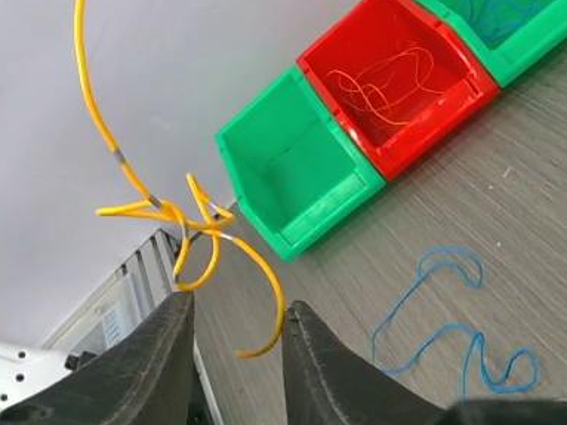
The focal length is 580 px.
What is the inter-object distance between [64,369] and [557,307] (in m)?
0.37

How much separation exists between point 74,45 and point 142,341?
0.58 m

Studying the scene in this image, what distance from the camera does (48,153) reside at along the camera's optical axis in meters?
0.67

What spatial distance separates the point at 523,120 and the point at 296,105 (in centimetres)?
24.0

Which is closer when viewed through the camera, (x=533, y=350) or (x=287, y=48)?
(x=533, y=350)

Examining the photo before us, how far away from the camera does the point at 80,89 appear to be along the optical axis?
0.65m

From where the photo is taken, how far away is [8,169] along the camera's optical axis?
2.192ft

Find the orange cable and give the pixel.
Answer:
(190,219)

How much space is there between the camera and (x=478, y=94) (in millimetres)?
498

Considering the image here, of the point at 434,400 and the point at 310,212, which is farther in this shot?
the point at 310,212

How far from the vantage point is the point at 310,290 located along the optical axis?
0.55 meters

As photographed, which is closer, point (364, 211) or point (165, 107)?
point (364, 211)

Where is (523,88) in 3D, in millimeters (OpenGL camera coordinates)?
(207, 107, -519)

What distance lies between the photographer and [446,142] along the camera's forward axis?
0.54 metres

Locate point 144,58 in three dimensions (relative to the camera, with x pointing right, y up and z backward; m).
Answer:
(-0.157, 0.173, -0.650)

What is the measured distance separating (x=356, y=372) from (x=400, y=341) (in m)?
0.38

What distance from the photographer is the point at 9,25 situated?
1.922 feet

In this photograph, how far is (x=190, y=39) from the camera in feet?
2.15
